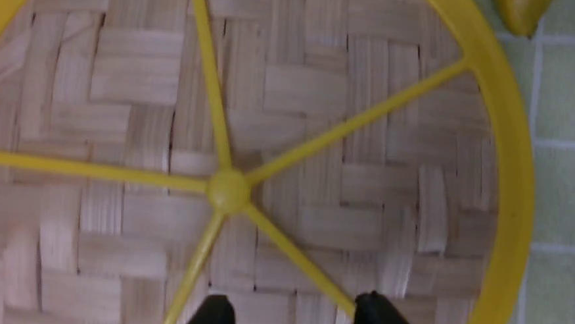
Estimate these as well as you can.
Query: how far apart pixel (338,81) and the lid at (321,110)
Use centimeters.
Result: ~1.2 cm
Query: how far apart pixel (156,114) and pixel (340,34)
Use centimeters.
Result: ~7.0 cm
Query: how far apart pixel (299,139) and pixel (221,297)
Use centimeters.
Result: ~10.1 cm
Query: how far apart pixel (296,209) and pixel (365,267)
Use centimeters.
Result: ~3.2 cm
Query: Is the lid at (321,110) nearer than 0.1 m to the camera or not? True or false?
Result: false
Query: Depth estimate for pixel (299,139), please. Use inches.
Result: ~8.1 in
